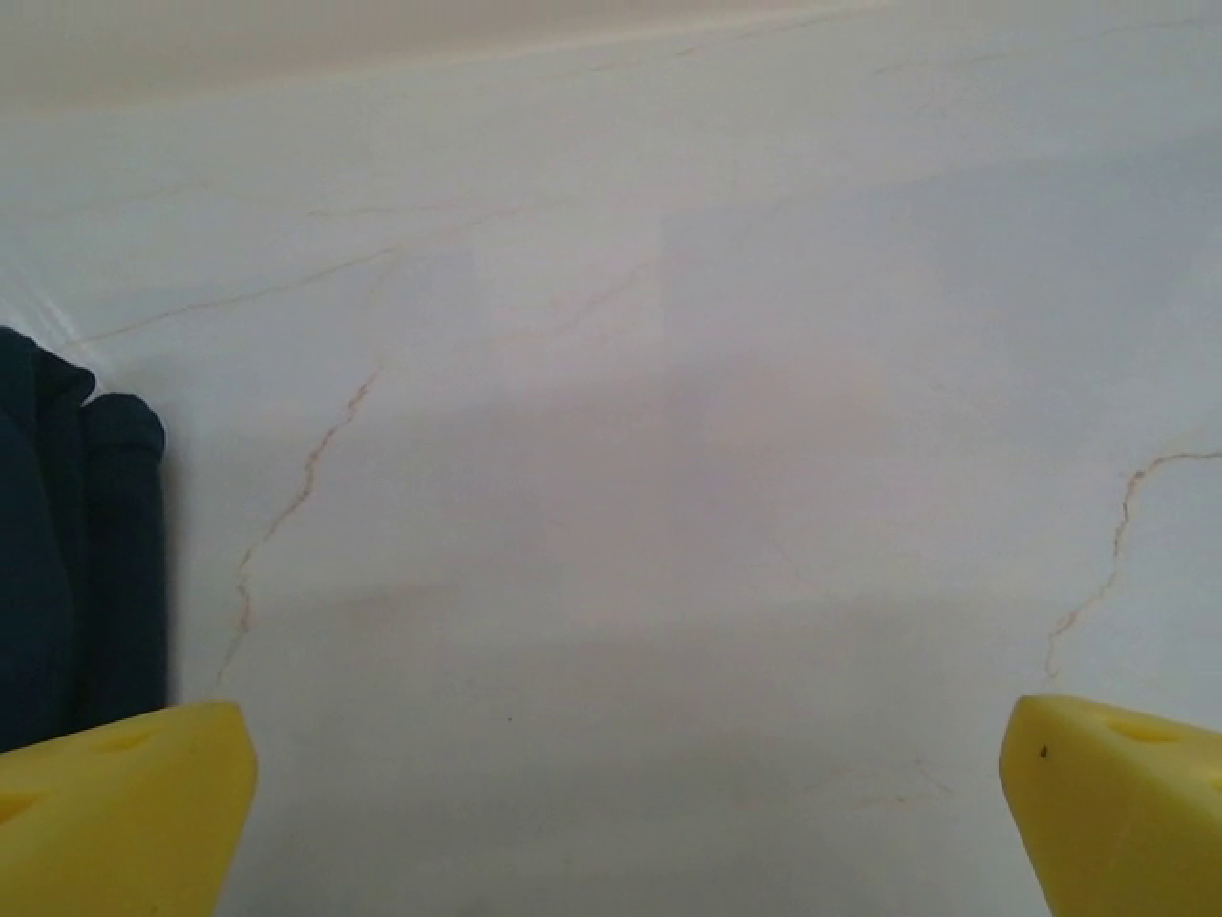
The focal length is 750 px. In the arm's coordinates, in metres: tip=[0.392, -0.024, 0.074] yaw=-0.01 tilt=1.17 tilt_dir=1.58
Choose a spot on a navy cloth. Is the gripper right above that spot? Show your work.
Navy cloth: at (83, 524)
Where the gripper would land: (645, 860)
Error right in the picture ≈ -0.128 m
Error up in the picture ≈ 0.068 m
Picture right, in the arm's axes = (cos(yaw), sin(yaw)) = (cos(-0.01), sin(-0.01)) = (1.000, -0.010)
Picture up, in the arm's axes = (-sin(yaw), cos(yaw)) = (0.010, 1.000)
Move = error right · picture right + error up · picture up = -0.128 · (1.000, -0.010) + 0.068 · (0.010, 1.000) = (-0.127, 0.069) m
Target = tip + move = (0.392, -0.024) + (-0.127, 0.069) = (0.265, 0.045) m
Distance to move = √((-0.127)² + 0.069²) = 0.145 m
Lined up (within 0.02 m)? 0.145 ≥ 0.02, so no
